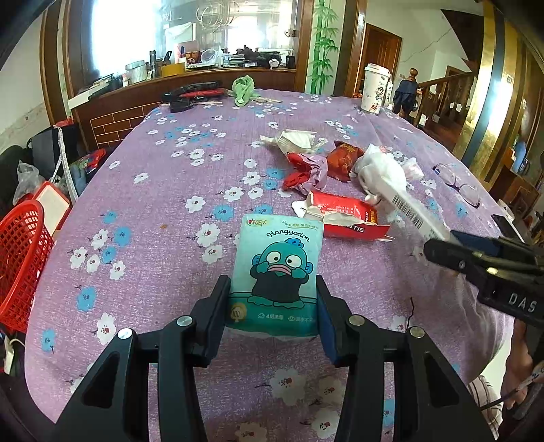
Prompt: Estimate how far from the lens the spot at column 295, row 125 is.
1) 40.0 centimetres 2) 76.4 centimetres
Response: 1

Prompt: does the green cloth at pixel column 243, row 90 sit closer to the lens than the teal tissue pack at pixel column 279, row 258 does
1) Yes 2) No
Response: 2

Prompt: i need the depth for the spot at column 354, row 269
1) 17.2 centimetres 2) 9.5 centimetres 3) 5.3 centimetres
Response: 1

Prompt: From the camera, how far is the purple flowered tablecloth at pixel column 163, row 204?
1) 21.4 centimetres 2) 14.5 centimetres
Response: 1

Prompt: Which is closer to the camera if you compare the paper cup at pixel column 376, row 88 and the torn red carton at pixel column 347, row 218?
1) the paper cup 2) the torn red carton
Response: 2

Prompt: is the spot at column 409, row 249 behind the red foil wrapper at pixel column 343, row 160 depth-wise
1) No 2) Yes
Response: 1

